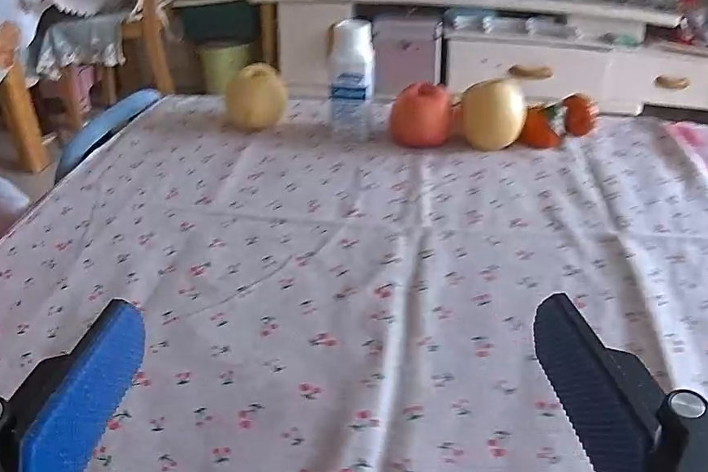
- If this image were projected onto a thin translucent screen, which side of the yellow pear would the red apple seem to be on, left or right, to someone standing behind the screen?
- Left
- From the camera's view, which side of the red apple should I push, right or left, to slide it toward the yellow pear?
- Right
